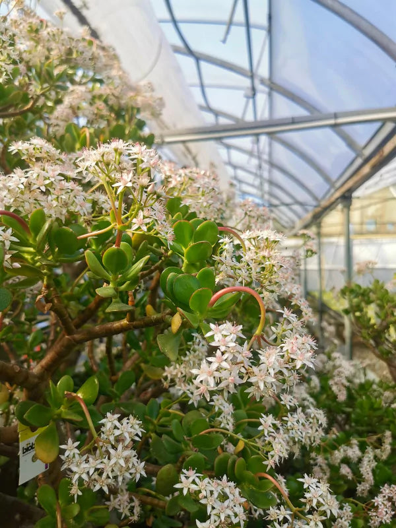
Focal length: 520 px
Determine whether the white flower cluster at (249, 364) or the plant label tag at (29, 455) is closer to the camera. Should be the white flower cluster.
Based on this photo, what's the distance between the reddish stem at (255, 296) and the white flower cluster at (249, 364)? It comes to 1.9 in.
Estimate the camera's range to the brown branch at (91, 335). It's about 15.7 in away.
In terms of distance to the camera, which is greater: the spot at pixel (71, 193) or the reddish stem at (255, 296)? My answer is the spot at pixel (71, 193).
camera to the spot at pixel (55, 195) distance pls Its depth is about 15.5 in.
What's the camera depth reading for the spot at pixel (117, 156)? Somewhere near 14.9 in.
